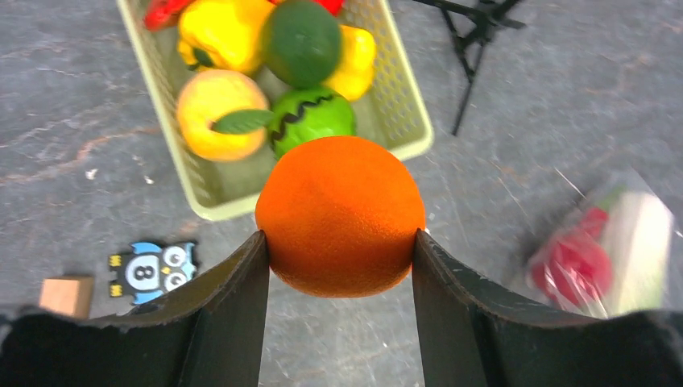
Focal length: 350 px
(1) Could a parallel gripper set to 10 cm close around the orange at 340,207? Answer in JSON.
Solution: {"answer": true}
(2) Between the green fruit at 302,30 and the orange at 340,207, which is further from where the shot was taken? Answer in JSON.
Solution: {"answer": "green fruit"}
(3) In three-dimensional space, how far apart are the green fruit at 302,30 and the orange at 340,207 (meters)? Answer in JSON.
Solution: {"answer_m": 0.183}
